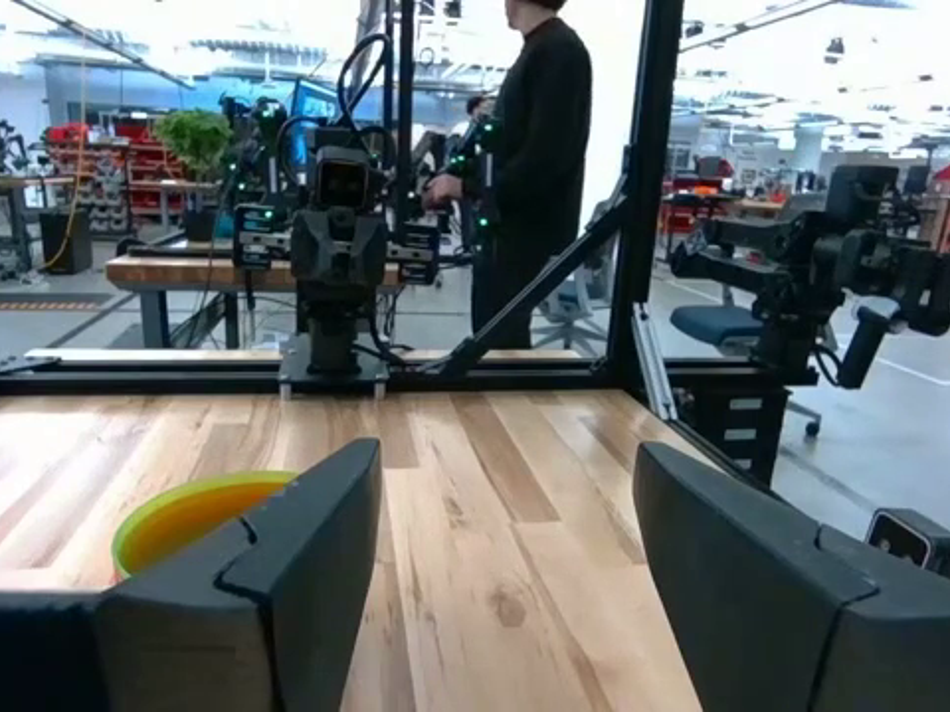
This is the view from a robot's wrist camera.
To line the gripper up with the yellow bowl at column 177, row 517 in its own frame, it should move 155 millimeters to the left and 129 millimeters down.
